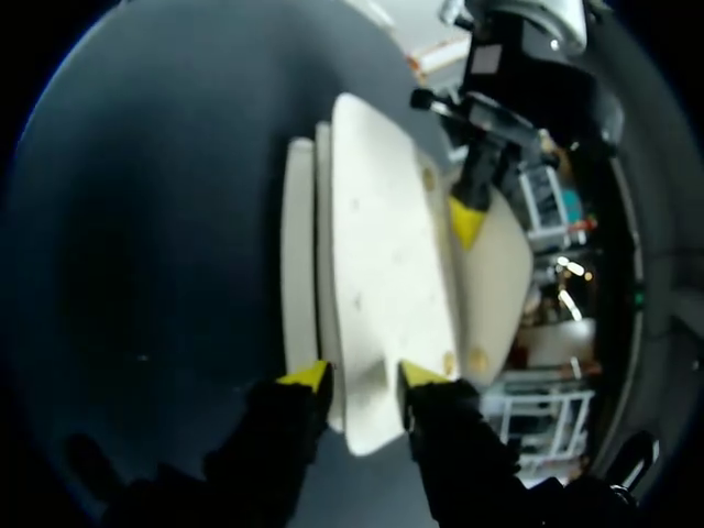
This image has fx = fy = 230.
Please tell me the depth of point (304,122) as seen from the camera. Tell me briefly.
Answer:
That's 16.3 cm.
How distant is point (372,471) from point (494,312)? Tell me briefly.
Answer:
Approximately 17.9 cm.
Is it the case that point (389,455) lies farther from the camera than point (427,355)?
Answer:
yes
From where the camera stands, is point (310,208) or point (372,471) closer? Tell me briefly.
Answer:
It's point (310,208).
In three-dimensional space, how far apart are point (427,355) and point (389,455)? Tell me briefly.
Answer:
I'd say 13.5 cm.
